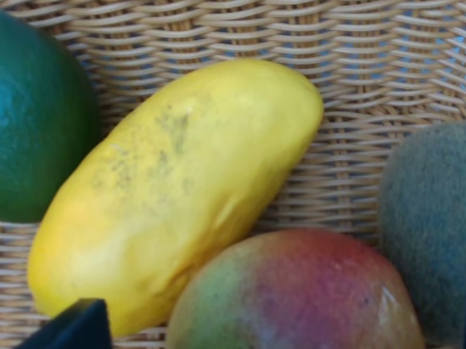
move to the orange-tan basket located at column 402, row 58 in tool frame (metres; use signs: + is left and down and forward) = [-0.048, -0.045, +0.109]
